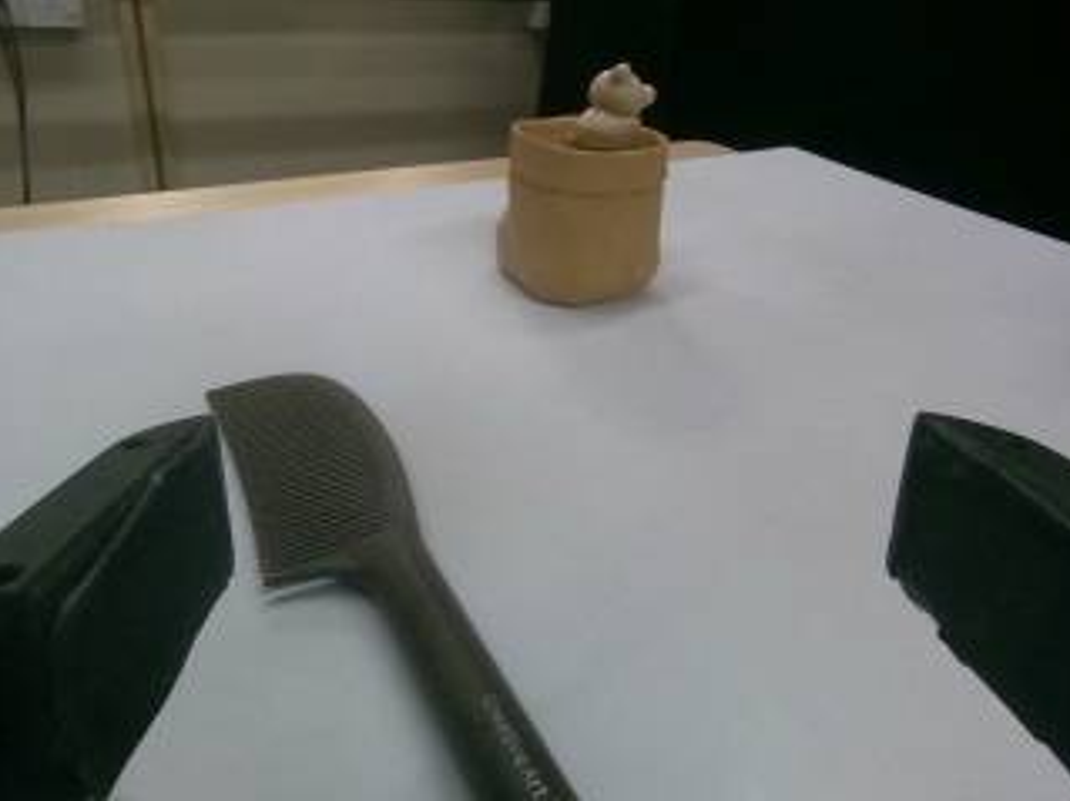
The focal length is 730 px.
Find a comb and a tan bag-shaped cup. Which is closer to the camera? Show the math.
Comb: pixel (306, 440), depth ≈ 25.2 cm
Tan bag-shaped cup: pixel (578, 226), depth ≈ 33.9 cm
Comparison: 25.2 < 33.9
Closer: comb
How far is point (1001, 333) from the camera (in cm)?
39.7
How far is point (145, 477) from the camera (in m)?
0.08
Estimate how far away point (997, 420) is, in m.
0.32
